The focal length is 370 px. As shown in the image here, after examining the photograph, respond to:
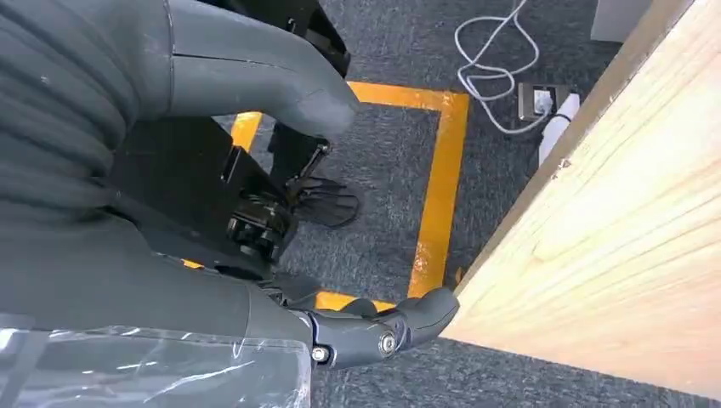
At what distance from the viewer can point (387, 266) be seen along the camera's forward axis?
784 mm

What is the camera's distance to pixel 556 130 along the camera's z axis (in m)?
0.748

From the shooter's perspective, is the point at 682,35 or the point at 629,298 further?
the point at 629,298

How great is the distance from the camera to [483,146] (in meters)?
0.892

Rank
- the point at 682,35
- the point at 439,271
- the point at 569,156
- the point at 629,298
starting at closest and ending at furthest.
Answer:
the point at 682,35
the point at 569,156
the point at 629,298
the point at 439,271

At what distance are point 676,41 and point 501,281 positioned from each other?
246 millimetres

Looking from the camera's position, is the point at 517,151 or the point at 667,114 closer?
the point at 667,114

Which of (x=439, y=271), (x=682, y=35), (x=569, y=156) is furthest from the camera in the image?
(x=439, y=271)

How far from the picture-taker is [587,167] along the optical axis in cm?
15.2

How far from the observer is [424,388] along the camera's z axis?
67.4 cm

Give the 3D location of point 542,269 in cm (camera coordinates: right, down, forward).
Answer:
(13.3, 4.6, 26.8)

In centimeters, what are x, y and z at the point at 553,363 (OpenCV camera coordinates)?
(35.9, 29.3, 68.1)

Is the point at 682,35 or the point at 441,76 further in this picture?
the point at 441,76

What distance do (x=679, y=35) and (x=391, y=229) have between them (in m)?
0.724

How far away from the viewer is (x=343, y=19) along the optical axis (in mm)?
1065

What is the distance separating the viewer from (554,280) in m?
0.285

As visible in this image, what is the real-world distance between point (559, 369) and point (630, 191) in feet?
2.133

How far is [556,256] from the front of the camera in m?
0.241

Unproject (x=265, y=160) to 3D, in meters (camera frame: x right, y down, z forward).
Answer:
(-0.232, -0.113, 0.896)

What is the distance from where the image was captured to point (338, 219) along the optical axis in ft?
2.670

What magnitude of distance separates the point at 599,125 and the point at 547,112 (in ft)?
2.995

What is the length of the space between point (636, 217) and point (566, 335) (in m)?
0.335

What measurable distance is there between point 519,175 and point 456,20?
51.5 cm
